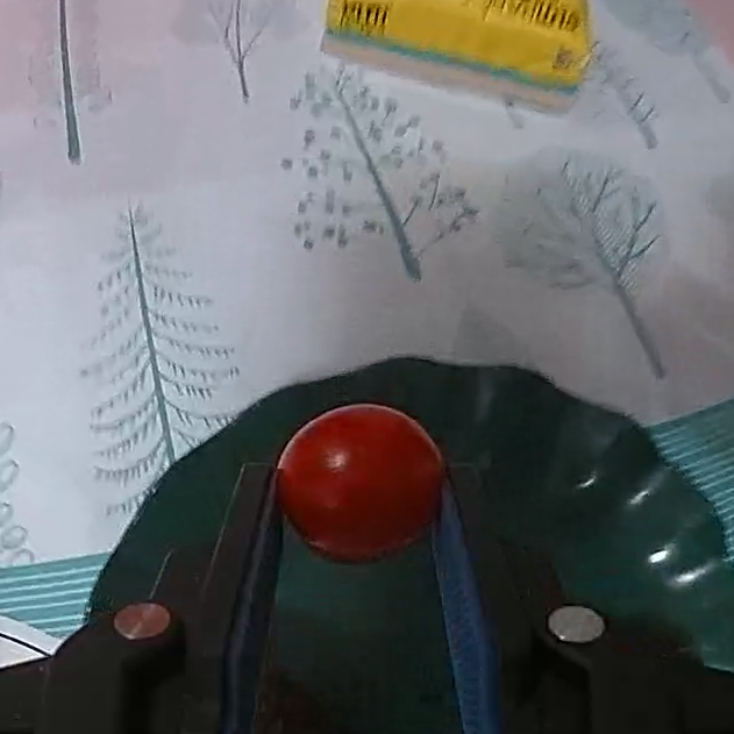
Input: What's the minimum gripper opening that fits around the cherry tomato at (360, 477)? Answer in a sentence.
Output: That'd be about 2.6 centimetres.
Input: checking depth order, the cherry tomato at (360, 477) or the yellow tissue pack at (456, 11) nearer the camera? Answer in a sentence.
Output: The cherry tomato sits closer.
